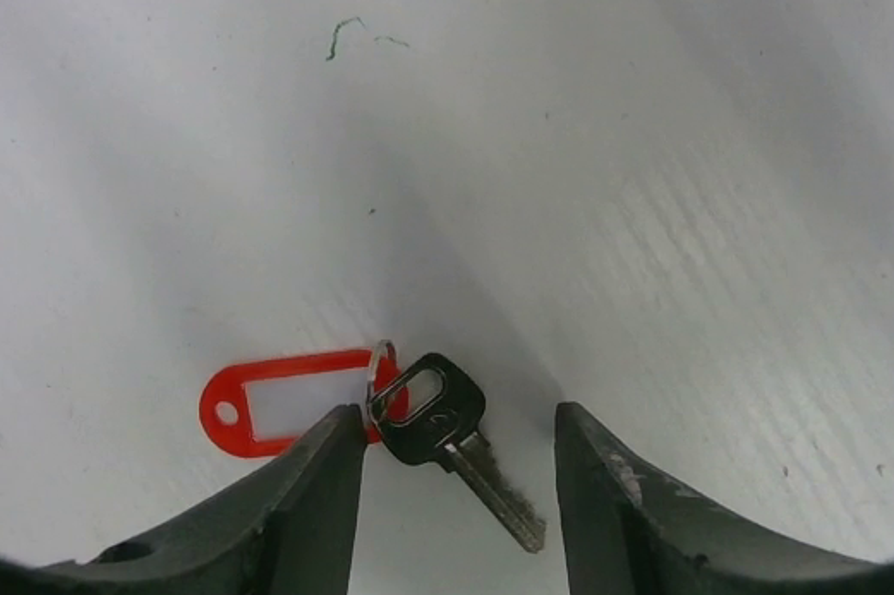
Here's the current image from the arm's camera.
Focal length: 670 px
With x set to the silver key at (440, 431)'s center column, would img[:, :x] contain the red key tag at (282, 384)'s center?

yes

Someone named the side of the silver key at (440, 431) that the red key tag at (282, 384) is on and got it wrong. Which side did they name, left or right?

right

